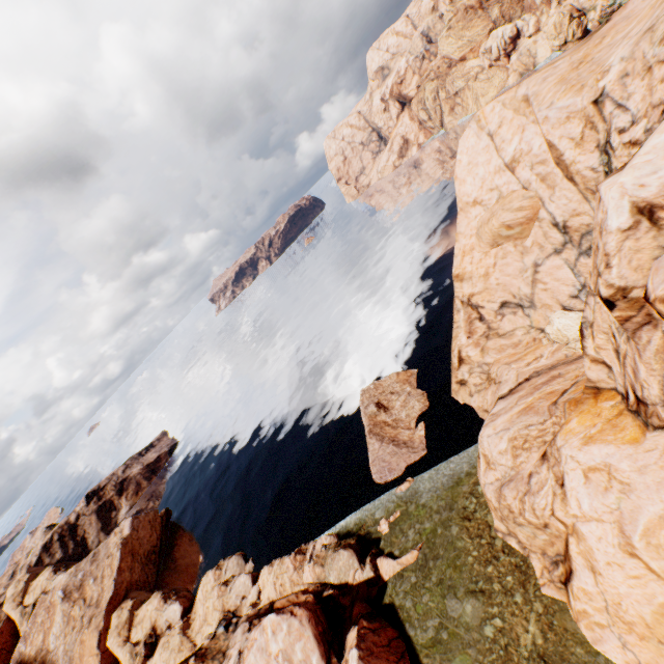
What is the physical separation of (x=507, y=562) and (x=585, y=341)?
1341 cm

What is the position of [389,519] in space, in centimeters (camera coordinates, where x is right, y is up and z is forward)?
(497, -1616, 2866)

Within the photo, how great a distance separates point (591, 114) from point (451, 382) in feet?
79.2

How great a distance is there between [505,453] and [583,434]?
6.20 meters

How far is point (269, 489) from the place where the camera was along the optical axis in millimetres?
46250

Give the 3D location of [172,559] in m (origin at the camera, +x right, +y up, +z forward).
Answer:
(-24.63, -35.22, 51.34)

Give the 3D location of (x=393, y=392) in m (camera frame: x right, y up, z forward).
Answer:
(7.48, -7.36, 40.25)

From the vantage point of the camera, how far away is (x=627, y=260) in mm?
11523

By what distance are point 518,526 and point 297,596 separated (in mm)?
17941

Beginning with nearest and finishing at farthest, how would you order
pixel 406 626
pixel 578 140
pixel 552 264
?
pixel 578 140 < pixel 406 626 < pixel 552 264

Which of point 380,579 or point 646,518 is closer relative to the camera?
point 646,518

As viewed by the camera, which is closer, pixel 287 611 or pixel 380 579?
pixel 287 611

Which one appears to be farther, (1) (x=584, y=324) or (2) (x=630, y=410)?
(1) (x=584, y=324)

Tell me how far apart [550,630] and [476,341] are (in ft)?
70.0

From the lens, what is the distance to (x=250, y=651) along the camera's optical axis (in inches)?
833

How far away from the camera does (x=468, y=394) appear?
32656 millimetres

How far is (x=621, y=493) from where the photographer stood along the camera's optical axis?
1281 centimetres

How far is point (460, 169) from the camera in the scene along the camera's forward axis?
29.1m

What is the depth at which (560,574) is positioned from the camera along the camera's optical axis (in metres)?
16.1

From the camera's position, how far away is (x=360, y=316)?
63.5m

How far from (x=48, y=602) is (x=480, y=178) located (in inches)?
3368

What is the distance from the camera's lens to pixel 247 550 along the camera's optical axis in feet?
134

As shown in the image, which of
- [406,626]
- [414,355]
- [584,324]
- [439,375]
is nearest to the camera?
[584,324]
